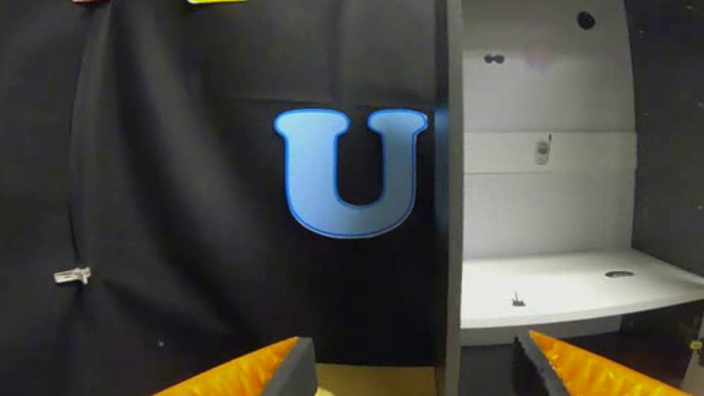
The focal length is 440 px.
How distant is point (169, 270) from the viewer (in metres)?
0.957

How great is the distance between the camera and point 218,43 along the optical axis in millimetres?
878

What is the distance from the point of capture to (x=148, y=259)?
948 mm

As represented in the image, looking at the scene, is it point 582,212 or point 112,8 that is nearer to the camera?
point 582,212

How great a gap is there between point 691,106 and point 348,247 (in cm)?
72.6

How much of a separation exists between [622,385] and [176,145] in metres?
0.956

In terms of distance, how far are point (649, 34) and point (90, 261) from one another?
127.6 centimetres

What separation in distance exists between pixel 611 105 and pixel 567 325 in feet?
1.540

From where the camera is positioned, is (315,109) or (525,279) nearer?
(525,279)

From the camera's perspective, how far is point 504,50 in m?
0.667

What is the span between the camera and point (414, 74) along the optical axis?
87.8 centimetres

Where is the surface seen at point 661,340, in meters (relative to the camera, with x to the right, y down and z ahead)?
(0.478, 0.286, 0.526)

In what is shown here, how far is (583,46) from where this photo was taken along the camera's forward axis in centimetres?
64.4

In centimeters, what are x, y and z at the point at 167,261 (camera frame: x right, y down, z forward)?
(-44.1, 18.1, 95.3)

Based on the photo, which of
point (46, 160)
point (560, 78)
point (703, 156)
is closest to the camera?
point (703, 156)

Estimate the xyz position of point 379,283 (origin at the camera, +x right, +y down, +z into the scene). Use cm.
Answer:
(5.7, 21.9, 94.2)

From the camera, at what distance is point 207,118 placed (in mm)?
900

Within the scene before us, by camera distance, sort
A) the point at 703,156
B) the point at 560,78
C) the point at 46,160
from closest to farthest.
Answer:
the point at 703,156 < the point at 560,78 < the point at 46,160

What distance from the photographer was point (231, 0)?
0.871 meters

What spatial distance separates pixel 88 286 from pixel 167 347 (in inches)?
10.46

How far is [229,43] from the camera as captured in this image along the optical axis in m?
0.878

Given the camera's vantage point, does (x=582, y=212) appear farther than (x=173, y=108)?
No

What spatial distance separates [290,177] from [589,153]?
1.958 ft
